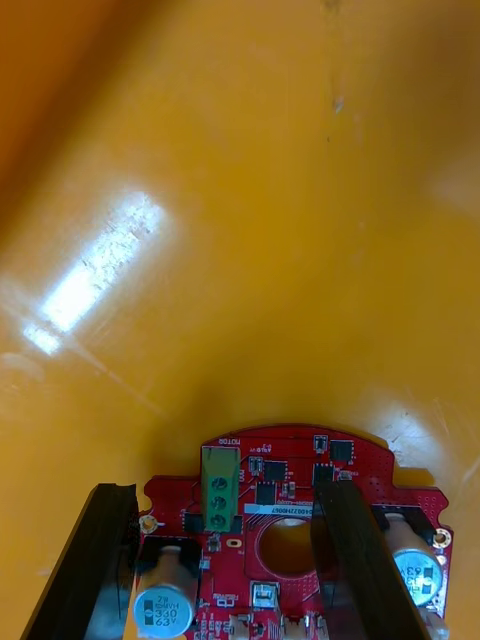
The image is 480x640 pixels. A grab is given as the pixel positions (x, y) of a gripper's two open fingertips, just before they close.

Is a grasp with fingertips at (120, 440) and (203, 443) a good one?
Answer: No

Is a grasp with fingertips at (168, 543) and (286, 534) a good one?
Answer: No

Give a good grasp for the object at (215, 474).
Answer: [[167, 479], [280, 478]]

